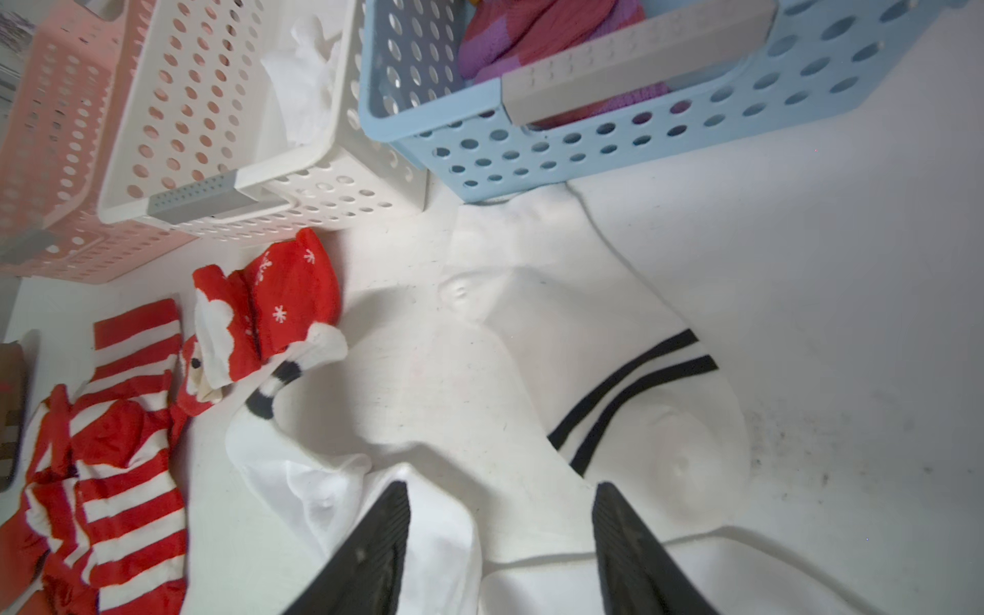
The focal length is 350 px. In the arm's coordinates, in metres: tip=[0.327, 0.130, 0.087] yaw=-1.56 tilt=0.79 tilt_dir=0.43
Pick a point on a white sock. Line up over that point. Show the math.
White sock: pixel (538, 280)
Where the gripper would land: (559, 457)
Offset right in the image ≈ -0.008 m
Offset up in the image ≈ 0.084 m
Image right, in the arm's axes = (cos(yaw), sin(yaw)) = (cos(-1.56), sin(-1.56)) = (0.011, -1.000)
Image up, in the arm's axes = (-sin(yaw), cos(yaw)) = (1.000, 0.011)
Move = offset right * image right + offset up * image up = -0.008 * (0.011, -1.000) + 0.084 * (1.000, 0.011) = (0.084, 0.009) m
Goal = tip + move = (0.327, 0.130) + (0.084, 0.009) = (0.411, 0.139) m
Distance to move = sqrt(0.084^2 + 0.009^2) = 0.084 m
Lined up to begin with (within 0.02 m)? 0.084 >= 0.02, so no
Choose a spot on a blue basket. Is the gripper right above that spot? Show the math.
Blue basket: pixel (835, 45)
Where the gripper would land: (559, 457)
Offset right in the image ≈ 0.106 m
Offset up in the image ≈ 0.133 m
Image right, in the arm's axes = (cos(yaw), sin(yaw)) = (cos(-1.56), sin(-1.56)) = (0.011, -1.000)
Image up, in the arm's axes = (-sin(yaw), cos(yaw)) = (1.000, 0.011)
Move = offset right * image right + offset up * image up = 0.106 * (0.011, -1.000) + 0.133 * (1.000, 0.011) = (0.134, -0.105) m
Goal = tip + move = (0.327, 0.130) + (0.134, -0.105) = (0.461, 0.025) m
Distance to move = sqrt(0.134^2 + (-0.105)^2) = 0.170 m
Lined up (within 0.02 m)? 0.170 >= 0.02, so no
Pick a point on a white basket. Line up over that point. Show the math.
White basket: pixel (203, 124)
Where the gripper would land: (559, 457)
Offset right in the image ≈ -0.273 m
Offset up in the image ≈ 0.223 m
Image right, in the arm's axes = (cos(yaw), sin(yaw)) = (cos(-1.56), sin(-1.56)) = (0.011, -1.000)
Image up, in the arm's axes = (-sin(yaw), cos(yaw)) = (1.000, 0.011)
Move = offset right * image right + offset up * image up = -0.273 * (0.011, -1.000) + 0.223 * (1.000, 0.011) = (0.220, 0.275) m
Goal = tip + move = (0.327, 0.130) + (0.220, 0.275) = (0.547, 0.405) m
Distance to move = sqrt(0.220^2 + 0.275^2) = 0.352 m
Lined up to begin with (within 0.02 m)? 0.352 >= 0.02, so no
